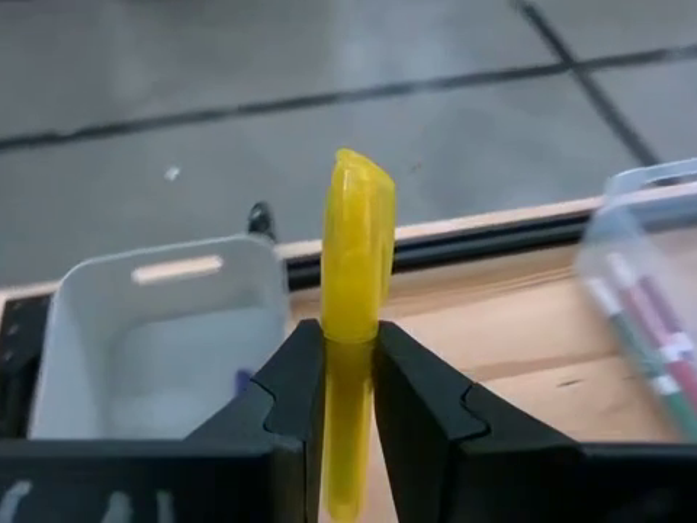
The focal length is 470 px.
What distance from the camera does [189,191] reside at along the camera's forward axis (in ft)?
5.193

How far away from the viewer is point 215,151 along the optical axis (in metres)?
1.694

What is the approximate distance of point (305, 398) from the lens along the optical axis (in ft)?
0.223

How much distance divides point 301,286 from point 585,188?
1.538 m

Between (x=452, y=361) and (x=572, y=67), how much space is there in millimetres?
2076

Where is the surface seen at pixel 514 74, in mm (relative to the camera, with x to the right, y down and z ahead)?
(679, -768, 1993)

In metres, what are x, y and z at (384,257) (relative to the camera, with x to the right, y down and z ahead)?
(0.007, -0.001, 0.095)

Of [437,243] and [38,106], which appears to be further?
[38,106]

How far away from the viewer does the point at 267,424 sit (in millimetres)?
60

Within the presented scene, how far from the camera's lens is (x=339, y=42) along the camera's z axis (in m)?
2.098

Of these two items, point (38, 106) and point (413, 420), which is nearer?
point (413, 420)

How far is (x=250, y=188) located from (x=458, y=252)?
1313mm

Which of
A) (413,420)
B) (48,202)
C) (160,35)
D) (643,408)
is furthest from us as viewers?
(160,35)

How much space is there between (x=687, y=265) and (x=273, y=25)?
2.184 m

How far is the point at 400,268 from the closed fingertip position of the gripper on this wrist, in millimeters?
271

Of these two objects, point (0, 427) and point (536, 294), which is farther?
point (536, 294)

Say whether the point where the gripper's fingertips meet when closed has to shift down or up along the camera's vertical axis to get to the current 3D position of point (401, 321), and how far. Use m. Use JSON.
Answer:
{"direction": "down", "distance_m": 0.025}

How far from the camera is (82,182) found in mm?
1594

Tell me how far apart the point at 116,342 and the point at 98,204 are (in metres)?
1.416

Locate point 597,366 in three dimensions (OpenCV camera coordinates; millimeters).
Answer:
(174, 74, 343)

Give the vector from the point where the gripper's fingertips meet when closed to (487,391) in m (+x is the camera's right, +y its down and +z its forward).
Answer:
(0.020, 0.000, -0.035)

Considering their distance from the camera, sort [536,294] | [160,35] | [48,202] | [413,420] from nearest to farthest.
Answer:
[413,420] → [536,294] → [48,202] → [160,35]

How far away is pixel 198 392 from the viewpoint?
0.319 metres

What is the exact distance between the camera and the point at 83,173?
162.2 cm

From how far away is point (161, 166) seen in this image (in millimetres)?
1649

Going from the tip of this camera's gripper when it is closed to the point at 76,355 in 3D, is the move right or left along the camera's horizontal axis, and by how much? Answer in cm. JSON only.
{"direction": "left", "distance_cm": 17.1}
